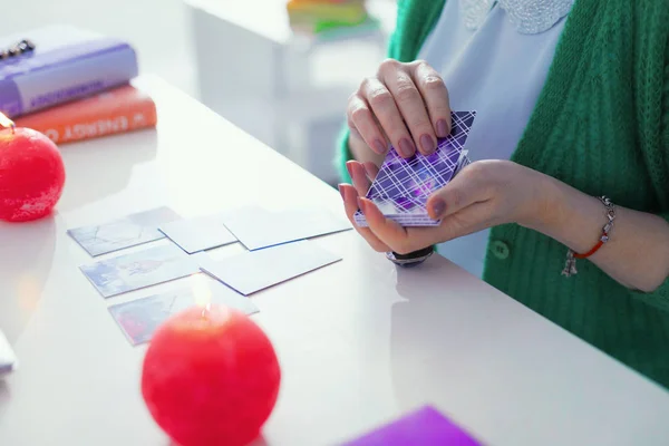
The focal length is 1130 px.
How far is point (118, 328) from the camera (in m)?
0.80
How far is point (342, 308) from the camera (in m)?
0.82
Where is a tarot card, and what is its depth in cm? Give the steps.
Position in the image: (168, 306)
Opposite edges: (116, 321), (250, 299)
Size in the image = √((250 - 116)² + (321 - 299)²) = 136 px
True size ≈ 9.8 cm
Depth = focal length · true size / size in the image = 1130 · 9.8 / 136 = 81.4 cm
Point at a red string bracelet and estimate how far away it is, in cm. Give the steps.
Position in the image: (599, 244)
Opposite edges: (566, 275), (614, 207)
Size in the image = √((614 - 566)² + (275 - 207)²) = 83 px
True size ≈ 7.1 cm
Depth = focal length · true size / size in the image = 1130 · 7.1 / 83 = 96.7 cm
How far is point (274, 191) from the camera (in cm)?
99.8
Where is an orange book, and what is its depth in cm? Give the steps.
Position in the image: (94, 116)
Opposite edges: (17, 126), (155, 106)
Size in the image = √((155 - 17)² + (126 - 106)²) = 139 px
True size ≈ 13.7 cm
Depth = focal length · true size / size in the image = 1130 · 13.7 / 139 = 111.4 cm
